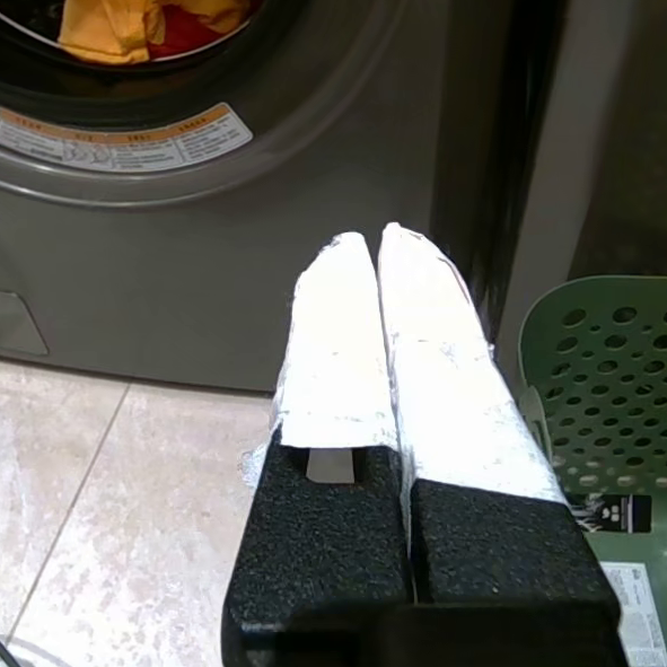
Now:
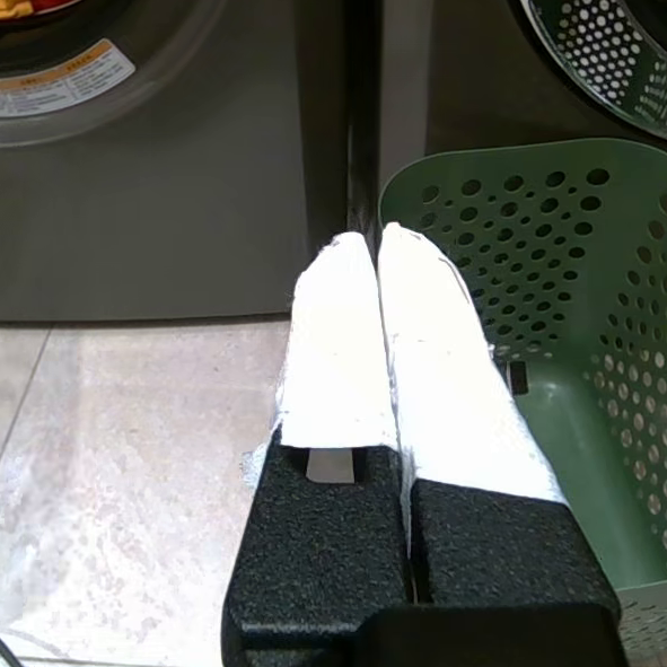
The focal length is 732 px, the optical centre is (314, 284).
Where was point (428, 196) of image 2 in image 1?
[571, 320]
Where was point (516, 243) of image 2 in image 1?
[666, 376]
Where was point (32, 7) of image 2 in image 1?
[148, 53]
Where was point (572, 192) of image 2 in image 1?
out of view
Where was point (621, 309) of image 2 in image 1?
out of view
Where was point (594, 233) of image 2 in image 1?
out of view
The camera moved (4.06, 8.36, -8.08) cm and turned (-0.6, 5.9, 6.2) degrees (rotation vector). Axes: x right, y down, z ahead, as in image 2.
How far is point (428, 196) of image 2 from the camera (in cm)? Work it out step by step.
Same point in image 1: (571, 320)
Lens distortion: small
Without the rotation = (571, 320) rotated by (0.6, -5.9, -6.2) degrees = (491, 288)
Parallax in y = 288 - 196 = 92 px
Pixels from centre = 288 - 284 = 4 px
Depth = (focal length * move down - pixels from centre * move ahead) / parallax = (732 * 8.36 - 4 * (-8.08)) / 92 = (6119.52 - (-32.32)) / 92 = 6151.84 / 92 = 66.9 cm
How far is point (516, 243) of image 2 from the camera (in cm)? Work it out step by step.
Same point in image 1: (666, 376)
Lens distortion: small
Without the rotation = (666, 376) rotated by (0.6, -5.9, -6.2) degrees = (584, 332)
Parallax in y = 332 - 243 = 89 px
Pixels from centre = 332 - 284 = 48 px
Depth = (focal length * move down - pixels from centre * move ahead) / parallax = (732 * 8.36 - 48 * (-8.08)) / 89 = (6119.52 - (-387.84)) / 89 = 6507.36 / 89 = 73.1 cm
